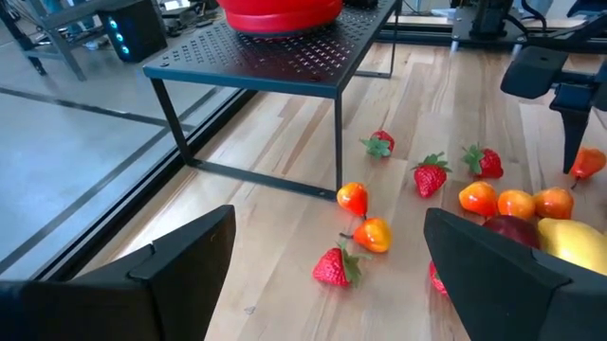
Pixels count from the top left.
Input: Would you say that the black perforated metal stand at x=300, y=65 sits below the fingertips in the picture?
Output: No.
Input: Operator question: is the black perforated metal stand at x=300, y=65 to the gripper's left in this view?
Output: Yes.
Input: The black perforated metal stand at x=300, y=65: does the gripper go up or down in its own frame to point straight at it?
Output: Up.
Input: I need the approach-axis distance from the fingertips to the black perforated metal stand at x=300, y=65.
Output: ~20.8 centimeters.
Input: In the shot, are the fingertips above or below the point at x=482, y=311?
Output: Above.
